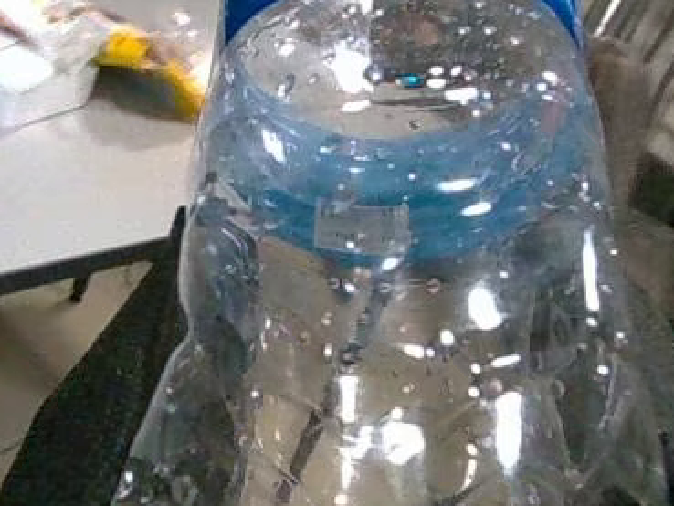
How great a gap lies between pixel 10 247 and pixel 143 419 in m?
0.37

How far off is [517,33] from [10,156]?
1.522 feet

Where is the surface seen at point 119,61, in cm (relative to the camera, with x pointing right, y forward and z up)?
(-17.3, 57.0, 15.3)

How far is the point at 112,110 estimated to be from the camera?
60.4cm

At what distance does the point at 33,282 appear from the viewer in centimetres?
39.7

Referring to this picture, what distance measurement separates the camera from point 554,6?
80 mm

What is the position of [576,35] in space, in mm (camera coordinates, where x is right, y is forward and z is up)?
(27, 82, 25)

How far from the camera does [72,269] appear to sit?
41.7cm

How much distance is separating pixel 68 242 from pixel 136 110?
0.757 feet

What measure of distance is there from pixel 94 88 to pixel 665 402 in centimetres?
62.3

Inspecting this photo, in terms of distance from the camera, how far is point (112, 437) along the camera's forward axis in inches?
2.55

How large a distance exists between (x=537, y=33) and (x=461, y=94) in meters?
0.01

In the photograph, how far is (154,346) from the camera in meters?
0.07

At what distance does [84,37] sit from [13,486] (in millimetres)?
554

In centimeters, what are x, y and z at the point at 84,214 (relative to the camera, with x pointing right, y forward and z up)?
(-15.7, 45.4, 2.4)

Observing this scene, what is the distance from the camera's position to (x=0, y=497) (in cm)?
6.4

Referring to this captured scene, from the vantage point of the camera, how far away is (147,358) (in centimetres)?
7.0

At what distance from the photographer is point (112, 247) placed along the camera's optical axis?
0.44 metres
